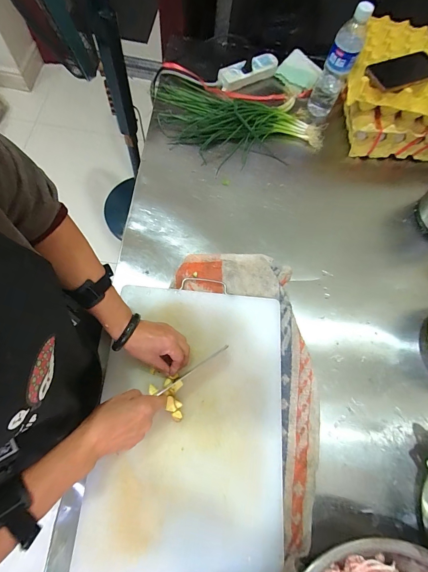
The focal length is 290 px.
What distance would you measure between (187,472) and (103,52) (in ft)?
3.677

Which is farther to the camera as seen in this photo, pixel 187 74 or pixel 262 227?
pixel 187 74

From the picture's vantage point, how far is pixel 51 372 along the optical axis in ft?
0.921

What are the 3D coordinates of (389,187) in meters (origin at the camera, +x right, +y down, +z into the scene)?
(0.469, -0.262, 0.790)

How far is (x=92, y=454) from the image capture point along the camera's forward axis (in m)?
0.345

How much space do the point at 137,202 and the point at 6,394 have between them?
20.62 inches

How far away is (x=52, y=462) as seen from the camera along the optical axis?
0.316 metres

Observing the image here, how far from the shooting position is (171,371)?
19.58 inches

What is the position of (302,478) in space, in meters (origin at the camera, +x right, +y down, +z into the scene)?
(0.153, 0.334, 0.499)

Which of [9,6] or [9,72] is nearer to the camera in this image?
[9,6]

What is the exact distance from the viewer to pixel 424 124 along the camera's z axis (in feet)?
2.212

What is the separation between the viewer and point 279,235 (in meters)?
0.670

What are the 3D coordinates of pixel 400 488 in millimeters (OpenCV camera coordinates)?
(332, 362, 515)

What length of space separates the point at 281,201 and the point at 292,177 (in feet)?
0.239

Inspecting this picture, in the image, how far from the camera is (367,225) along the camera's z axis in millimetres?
769

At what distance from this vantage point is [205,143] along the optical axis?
29.08 inches

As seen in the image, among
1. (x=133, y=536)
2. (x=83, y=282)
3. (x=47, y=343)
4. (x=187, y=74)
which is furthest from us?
(x=187, y=74)

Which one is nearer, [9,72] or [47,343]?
[47,343]

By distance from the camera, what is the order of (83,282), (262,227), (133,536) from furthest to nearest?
(262,227) → (133,536) → (83,282)

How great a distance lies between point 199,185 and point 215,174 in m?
0.046

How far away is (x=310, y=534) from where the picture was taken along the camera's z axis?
1.548 ft

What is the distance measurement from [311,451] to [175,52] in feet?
4.012

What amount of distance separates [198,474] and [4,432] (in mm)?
339
